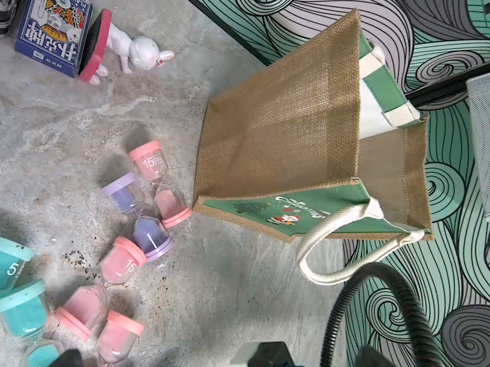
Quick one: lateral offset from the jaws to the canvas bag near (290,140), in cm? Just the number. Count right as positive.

+8.1

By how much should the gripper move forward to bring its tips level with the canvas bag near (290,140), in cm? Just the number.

23.9

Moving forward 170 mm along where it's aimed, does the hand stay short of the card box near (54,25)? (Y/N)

Y

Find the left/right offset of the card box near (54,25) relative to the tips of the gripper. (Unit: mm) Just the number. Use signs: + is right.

-179

